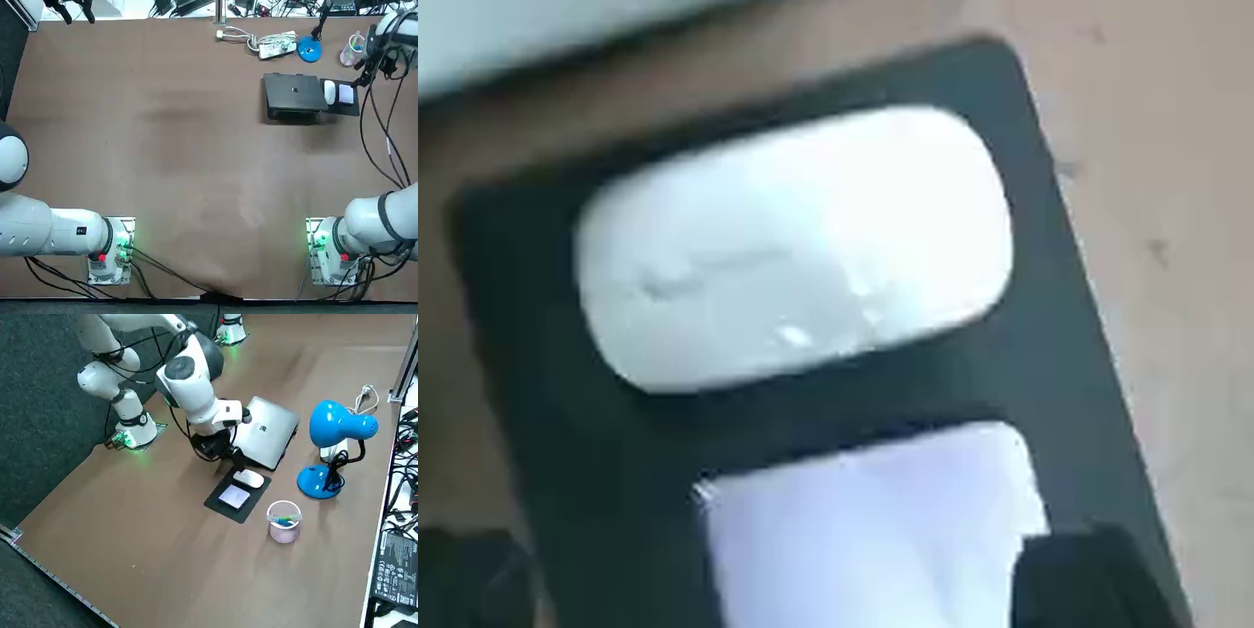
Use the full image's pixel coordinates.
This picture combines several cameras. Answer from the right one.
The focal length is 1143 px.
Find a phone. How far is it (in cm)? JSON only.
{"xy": [887, 588], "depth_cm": 28.7}
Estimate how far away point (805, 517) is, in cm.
28.9
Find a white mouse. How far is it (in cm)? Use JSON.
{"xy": [796, 242], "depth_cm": 28.5}
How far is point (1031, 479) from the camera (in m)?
0.292
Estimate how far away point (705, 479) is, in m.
0.304
